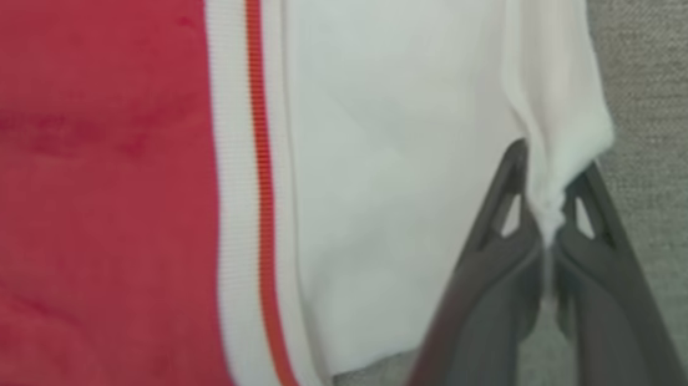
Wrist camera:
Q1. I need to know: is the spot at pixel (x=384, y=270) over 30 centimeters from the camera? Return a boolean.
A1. False

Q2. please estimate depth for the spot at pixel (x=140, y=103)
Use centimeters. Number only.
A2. 14.5

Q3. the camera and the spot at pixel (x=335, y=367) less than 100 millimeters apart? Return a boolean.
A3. False

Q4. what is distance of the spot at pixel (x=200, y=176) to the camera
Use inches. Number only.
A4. 5.7

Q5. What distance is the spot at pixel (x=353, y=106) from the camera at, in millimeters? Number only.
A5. 129

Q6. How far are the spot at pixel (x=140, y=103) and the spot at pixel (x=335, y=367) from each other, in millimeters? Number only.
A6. 70

